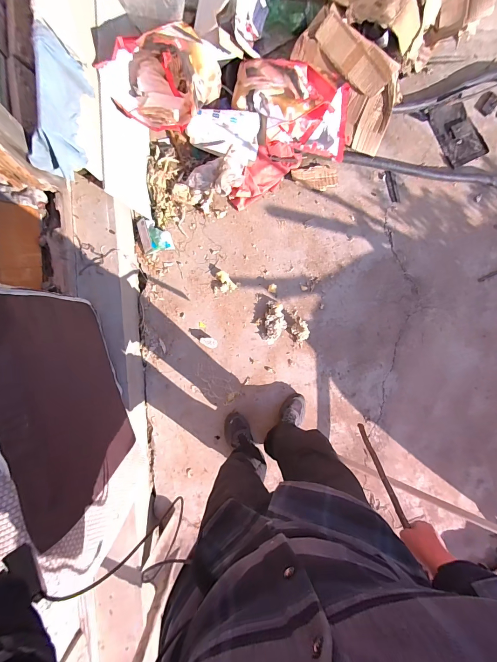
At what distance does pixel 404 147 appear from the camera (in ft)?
4.65

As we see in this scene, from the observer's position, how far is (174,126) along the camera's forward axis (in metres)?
1.11

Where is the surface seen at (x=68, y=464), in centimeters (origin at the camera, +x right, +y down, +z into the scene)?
(-35.9, 26.7, 61.9)

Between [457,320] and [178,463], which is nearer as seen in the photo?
[178,463]

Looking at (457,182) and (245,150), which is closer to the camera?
(245,150)

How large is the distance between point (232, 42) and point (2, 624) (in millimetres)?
1672

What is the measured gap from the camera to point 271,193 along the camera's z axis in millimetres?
1330

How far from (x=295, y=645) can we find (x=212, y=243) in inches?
49.83

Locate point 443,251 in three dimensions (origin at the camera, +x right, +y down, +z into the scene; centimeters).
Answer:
(88.2, -35.9, 140.3)

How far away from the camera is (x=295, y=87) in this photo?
122.4 cm

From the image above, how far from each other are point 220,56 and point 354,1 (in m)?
0.52

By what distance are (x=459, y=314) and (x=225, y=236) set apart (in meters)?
1.12

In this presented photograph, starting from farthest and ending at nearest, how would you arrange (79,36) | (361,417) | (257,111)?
(361,417)
(257,111)
(79,36)

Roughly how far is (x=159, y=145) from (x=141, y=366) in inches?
35.84

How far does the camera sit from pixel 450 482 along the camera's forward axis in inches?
56.25

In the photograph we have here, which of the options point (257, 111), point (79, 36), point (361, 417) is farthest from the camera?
point (361, 417)

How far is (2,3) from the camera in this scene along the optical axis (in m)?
0.87

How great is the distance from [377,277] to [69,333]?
48.08 inches

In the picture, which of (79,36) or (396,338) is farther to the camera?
(396,338)

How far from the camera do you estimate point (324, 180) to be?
4.440 feet

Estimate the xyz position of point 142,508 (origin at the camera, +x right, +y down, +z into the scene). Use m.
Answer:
(-0.382, 0.640, 1.117)

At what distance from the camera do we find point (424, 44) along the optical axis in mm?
1385

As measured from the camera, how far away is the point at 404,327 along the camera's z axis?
4.600ft
